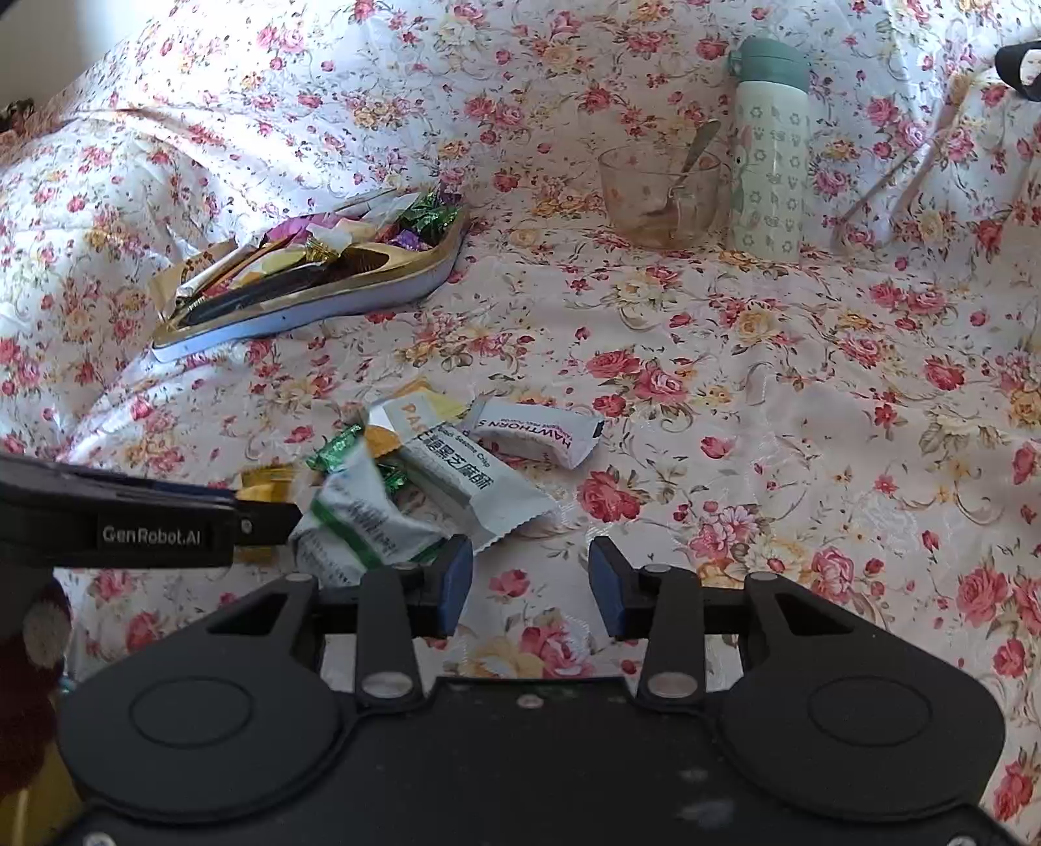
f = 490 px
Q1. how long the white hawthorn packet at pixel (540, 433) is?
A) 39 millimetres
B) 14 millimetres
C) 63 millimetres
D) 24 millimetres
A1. C)

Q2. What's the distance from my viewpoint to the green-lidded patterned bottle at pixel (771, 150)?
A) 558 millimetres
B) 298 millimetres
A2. B)

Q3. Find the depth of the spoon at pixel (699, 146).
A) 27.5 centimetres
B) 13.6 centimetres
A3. A)

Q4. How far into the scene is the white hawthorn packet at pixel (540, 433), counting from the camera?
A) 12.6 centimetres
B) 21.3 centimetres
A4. B)

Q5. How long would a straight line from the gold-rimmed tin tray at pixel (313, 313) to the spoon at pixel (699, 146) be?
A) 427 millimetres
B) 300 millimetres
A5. B)

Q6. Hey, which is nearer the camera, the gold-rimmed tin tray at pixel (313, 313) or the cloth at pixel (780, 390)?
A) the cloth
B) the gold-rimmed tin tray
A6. A)

